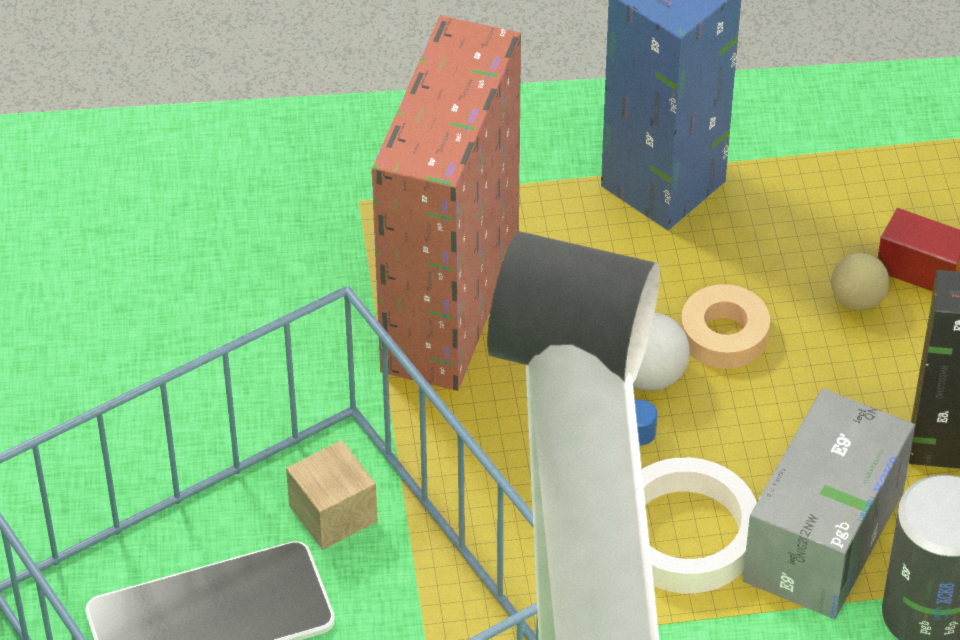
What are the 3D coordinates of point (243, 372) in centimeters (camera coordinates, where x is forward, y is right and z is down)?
(230.2, -17.4, 3.9)

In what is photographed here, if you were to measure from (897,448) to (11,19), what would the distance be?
1650 mm

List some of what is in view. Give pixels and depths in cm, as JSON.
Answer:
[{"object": "cube", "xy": [332, 494], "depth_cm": 217.4}]

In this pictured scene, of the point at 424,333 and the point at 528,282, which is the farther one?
the point at 424,333

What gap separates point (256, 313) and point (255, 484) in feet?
0.520

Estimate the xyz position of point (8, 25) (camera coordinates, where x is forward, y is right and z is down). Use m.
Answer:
(3.520, -0.529, -0.330)

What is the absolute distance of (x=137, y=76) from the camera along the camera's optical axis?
136.56 inches

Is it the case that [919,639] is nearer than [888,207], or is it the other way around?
[919,639]

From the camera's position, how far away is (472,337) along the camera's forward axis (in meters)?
2.293

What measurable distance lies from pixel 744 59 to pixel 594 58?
167 mm

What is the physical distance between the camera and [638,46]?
7.448 feet

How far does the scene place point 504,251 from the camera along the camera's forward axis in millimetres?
2337

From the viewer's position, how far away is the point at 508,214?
2.319 metres

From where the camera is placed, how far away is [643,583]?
1.483 metres

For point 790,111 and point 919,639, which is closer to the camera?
point 919,639

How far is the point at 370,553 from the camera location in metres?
2.198

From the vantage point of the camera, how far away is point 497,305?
1.496 m

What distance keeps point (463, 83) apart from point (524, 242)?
68.4 cm
